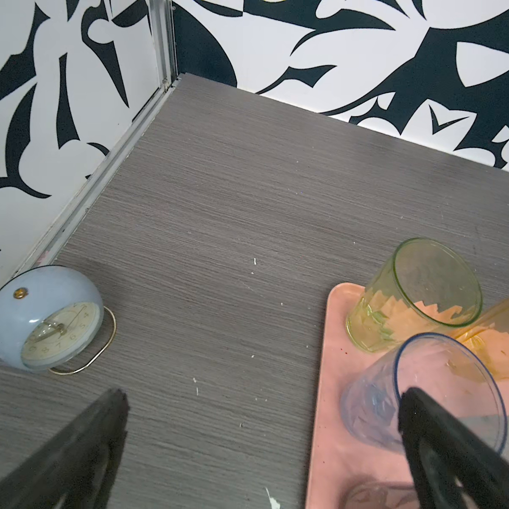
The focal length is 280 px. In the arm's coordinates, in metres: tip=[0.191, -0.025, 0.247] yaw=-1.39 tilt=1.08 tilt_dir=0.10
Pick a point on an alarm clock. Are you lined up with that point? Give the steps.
Alarm clock: at (45, 310)
Spot straight below the gripper: (220, 442)
Offset right in the picture ≈ -0.159 m
Offset up in the picture ≈ 0.084 m
Picture right, in the arm's axes = (cos(yaw), sin(yaw)) = (cos(-1.39), sin(-1.39)) = (0.180, -0.984)
Picture up, in the arm's axes = (-sin(yaw), cos(yaw)) = (0.984, 0.180)
Move = offset right × picture right + offset up × picture up = -0.159 × (0.180, -0.984) + 0.084 × (0.984, 0.180) = (0.054, 0.172) m
Goal = tip + move = (0.191, -0.025) + (0.054, 0.172) = (0.245, 0.147) m
Length of the move = √(0.054² + 0.172²) = 0.180 m
Lined up (within 0.02 m)? 0.180 ≥ 0.02, so no
